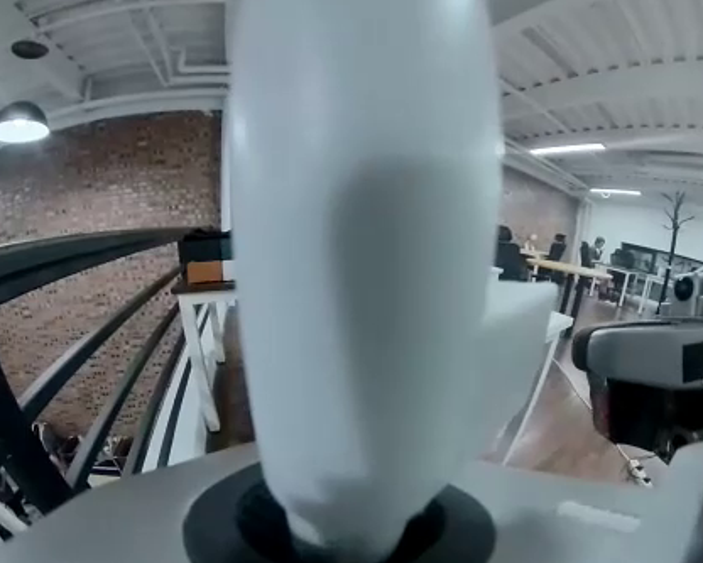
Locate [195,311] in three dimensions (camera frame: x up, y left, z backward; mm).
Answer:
(-108, 605, -875)

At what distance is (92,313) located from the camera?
6.889ft

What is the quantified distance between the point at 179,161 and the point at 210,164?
13.54 inches

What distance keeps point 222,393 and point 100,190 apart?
8.793 ft

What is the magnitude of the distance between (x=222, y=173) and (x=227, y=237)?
2156 millimetres

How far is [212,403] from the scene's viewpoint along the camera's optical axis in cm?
97.3

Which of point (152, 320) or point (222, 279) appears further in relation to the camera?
point (152, 320)

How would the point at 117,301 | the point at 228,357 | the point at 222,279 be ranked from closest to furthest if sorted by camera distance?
the point at 222,279, the point at 228,357, the point at 117,301

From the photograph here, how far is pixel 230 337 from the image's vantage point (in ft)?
6.648

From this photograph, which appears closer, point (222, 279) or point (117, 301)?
point (222, 279)

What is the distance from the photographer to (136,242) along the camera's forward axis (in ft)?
2.088

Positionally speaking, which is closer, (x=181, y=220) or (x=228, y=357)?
(x=228, y=357)

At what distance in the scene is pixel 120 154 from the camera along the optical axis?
2.031 m

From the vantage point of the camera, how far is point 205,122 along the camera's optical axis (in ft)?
7.906

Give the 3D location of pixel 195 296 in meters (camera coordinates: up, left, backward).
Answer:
(-0.047, 0.588, -0.857)

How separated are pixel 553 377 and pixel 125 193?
4.493 meters

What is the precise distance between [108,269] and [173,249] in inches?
31.75

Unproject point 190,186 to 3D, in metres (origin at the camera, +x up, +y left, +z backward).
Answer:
(1.105, 1.762, -2.471)

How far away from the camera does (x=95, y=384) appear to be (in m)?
2.154

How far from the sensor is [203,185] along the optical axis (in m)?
2.538

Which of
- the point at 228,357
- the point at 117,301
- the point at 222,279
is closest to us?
the point at 222,279

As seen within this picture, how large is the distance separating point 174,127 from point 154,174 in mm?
581

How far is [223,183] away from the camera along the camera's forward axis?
8.455 feet
